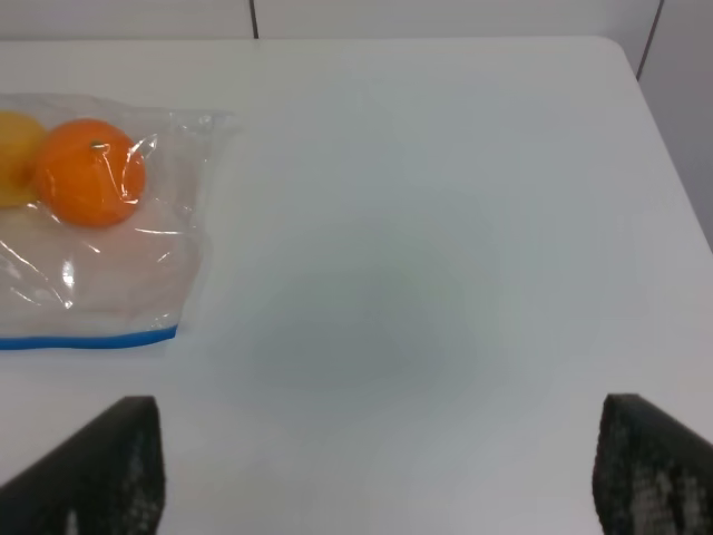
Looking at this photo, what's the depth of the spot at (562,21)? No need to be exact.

63 centimetres

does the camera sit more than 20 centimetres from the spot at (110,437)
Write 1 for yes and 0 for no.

0

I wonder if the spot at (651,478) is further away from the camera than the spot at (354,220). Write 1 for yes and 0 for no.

0

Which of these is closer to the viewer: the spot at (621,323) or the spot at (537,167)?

the spot at (621,323)

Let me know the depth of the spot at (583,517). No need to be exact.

36 centimetres

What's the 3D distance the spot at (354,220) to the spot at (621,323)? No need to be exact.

20 centimetres

